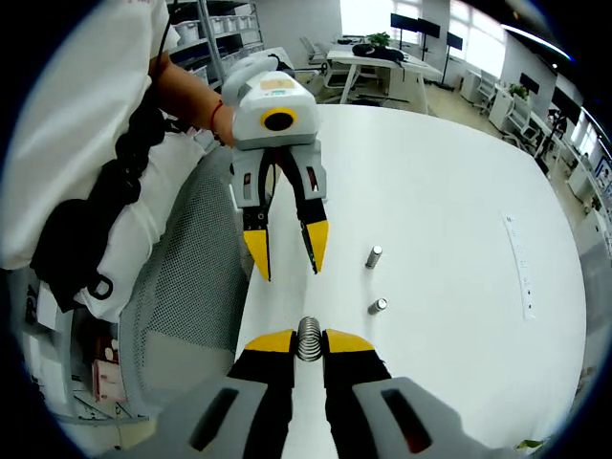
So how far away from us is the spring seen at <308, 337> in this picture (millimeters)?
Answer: Approx. 106 millimeters.
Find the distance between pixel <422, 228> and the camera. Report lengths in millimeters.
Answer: Approx. 351 millimeters.
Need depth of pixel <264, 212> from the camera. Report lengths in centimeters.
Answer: Approx. 18.3 centimeters.
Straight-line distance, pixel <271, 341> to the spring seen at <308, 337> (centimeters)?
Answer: Approx. 2.6 centimeters.
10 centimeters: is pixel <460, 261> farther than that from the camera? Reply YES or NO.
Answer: YES.
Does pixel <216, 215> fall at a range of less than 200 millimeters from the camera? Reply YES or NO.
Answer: NO.
